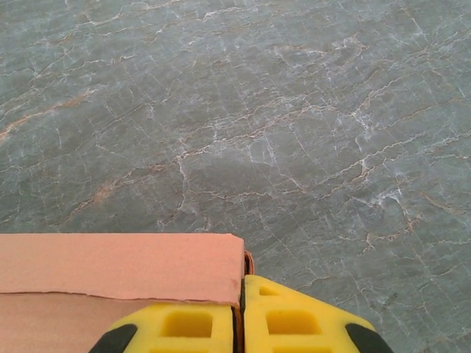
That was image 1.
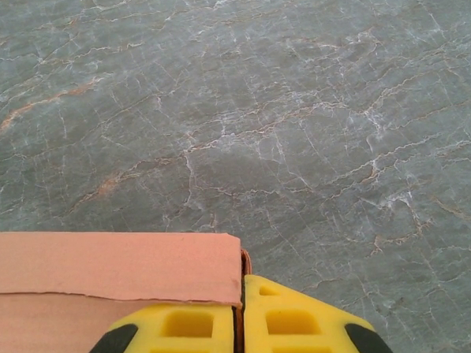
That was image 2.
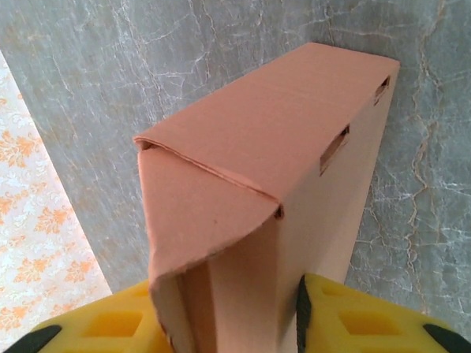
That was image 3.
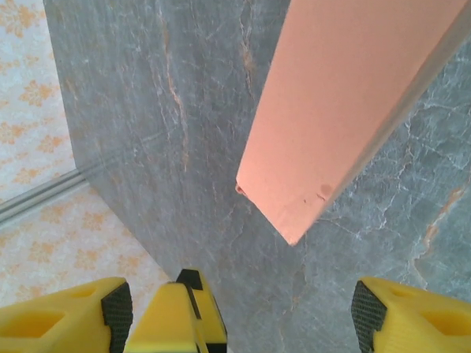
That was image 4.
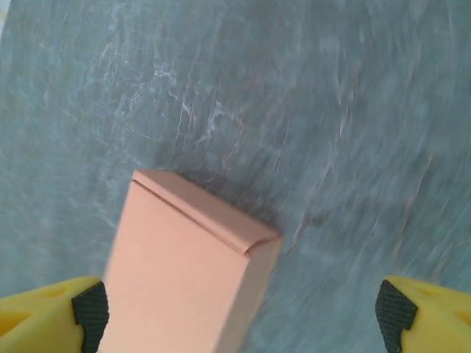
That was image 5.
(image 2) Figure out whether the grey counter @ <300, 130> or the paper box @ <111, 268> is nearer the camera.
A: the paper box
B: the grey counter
A

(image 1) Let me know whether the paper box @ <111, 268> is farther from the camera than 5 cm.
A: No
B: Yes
B

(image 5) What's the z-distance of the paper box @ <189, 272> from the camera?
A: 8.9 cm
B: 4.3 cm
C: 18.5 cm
C

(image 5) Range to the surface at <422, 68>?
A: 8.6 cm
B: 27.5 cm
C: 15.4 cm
C

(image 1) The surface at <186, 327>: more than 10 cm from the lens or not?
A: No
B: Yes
A

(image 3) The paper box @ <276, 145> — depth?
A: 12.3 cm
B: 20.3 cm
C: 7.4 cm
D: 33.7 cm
C

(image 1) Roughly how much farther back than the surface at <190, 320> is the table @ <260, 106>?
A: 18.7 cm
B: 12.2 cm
A

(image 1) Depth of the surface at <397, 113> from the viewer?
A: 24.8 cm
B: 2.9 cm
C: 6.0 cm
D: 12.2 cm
A

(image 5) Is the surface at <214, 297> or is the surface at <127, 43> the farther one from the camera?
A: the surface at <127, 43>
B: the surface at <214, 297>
A

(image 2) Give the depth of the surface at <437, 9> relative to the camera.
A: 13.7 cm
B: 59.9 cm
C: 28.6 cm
C

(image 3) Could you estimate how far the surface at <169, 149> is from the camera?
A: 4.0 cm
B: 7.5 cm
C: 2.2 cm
B

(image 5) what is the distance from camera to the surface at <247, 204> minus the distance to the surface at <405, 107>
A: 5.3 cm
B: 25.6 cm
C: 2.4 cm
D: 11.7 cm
A

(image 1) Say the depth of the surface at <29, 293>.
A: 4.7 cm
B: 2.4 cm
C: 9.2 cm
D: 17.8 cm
C

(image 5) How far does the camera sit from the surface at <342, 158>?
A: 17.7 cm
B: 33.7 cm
A

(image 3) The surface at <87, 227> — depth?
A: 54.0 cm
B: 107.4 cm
A

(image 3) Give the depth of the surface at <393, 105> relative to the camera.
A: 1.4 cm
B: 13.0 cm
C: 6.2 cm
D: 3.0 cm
B

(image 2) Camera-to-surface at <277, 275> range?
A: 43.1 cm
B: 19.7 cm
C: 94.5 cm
B

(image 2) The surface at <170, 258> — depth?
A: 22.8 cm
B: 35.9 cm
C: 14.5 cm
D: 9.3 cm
D

